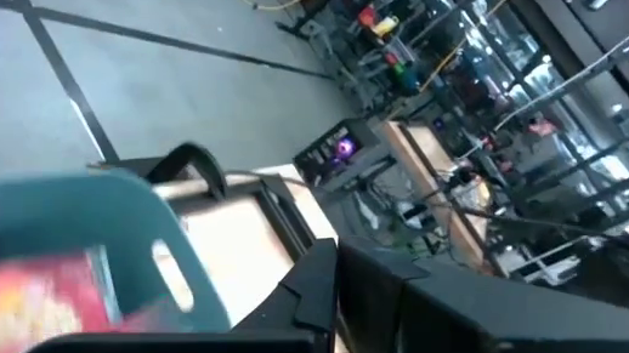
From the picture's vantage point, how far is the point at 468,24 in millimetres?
3467

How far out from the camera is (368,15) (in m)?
3.649

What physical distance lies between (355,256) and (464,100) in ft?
12.215

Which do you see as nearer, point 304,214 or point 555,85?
point 304,214

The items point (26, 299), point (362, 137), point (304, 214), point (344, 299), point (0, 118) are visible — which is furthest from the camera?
point (362, 137)

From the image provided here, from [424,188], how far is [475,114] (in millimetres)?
1891

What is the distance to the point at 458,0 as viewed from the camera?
344.8 cm

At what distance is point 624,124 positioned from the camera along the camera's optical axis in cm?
308.8

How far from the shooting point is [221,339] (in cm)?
3.5

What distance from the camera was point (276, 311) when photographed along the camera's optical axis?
63mm

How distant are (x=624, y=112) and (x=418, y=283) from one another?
387.2 cm

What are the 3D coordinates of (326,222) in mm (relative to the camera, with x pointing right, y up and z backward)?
(21, -88, -747)

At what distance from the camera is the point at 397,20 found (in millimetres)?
3632

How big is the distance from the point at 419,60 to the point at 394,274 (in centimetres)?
382.9

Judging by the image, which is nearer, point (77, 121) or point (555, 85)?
point (77, 121)

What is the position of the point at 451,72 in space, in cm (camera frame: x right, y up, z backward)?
(120.3, 92.2, -354.0)

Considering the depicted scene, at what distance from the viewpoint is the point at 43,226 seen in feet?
1.000

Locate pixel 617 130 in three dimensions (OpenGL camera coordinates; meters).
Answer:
(2.328, 0.354, -3.102)

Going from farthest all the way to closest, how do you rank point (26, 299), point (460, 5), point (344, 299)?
point (460, 5), point (26, 299), point (344, 299)

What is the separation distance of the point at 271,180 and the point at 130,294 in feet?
1.209

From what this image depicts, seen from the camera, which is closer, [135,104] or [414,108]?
[135,104]

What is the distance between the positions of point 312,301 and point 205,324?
27.8 cm

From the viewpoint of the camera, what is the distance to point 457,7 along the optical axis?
3.457 meters
